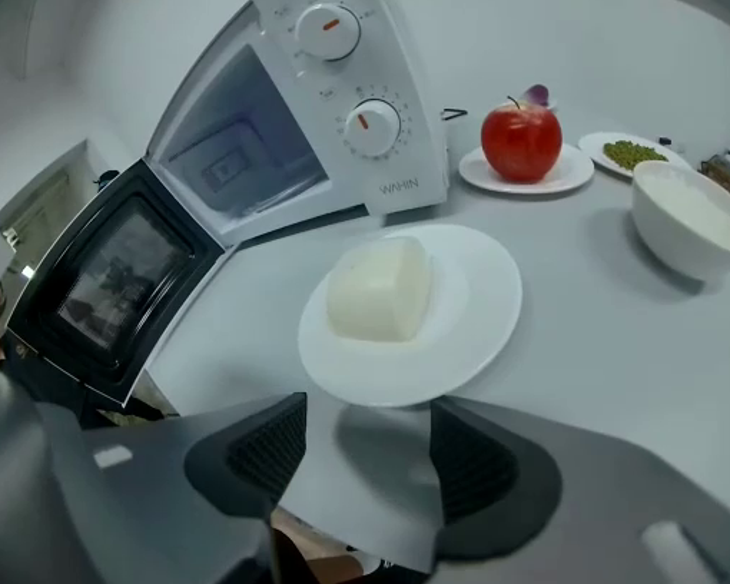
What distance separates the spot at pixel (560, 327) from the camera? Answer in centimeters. 9.5 cm.
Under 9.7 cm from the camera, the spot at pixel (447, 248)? No.
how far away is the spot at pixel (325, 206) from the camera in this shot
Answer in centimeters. 26.2 cm.
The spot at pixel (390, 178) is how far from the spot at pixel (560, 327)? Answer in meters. 0.171 m.
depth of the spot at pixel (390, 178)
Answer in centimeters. 17.7 cm.
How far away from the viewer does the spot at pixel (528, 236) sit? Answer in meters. 0.139 m.
